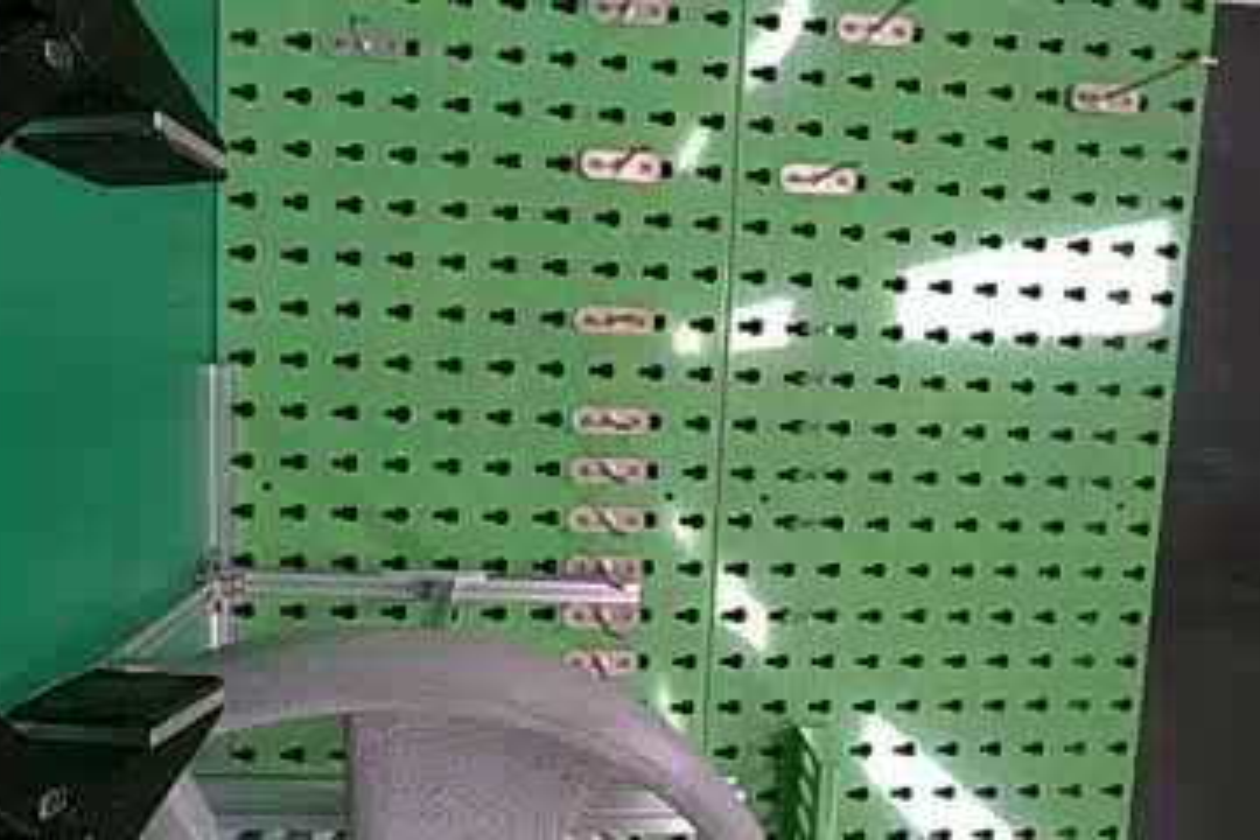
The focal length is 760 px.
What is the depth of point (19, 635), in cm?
44.6
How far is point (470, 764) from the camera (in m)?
0.222
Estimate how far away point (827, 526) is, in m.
0.792
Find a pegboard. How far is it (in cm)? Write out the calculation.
Location: (897, 369)
Endpoints: (239, 420), (1167, 420)
Size in the image = 1167 − 239 = 928 px
True size ≈ 97.0 cm
Distance = focal length × true size ÷ size in the image = 760 × 97.0 ÷ 928 = 79.4 cm
